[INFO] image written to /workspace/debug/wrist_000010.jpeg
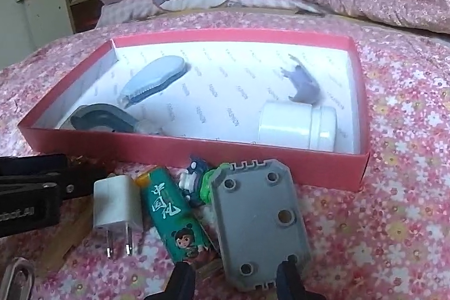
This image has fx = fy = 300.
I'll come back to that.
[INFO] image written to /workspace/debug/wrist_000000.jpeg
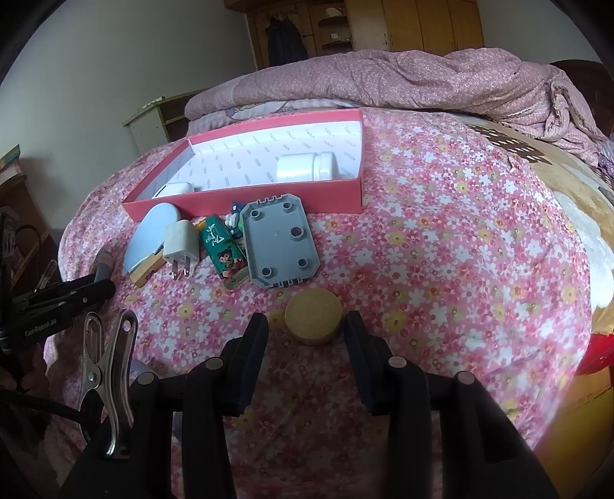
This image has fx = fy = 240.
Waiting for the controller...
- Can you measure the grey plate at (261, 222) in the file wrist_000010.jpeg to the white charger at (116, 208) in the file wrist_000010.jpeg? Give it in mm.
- around 79 mm
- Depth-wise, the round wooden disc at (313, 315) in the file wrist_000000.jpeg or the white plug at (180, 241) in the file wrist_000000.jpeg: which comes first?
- the round wooden disc
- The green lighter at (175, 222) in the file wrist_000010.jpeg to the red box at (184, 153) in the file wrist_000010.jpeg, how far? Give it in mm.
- around 46 mm
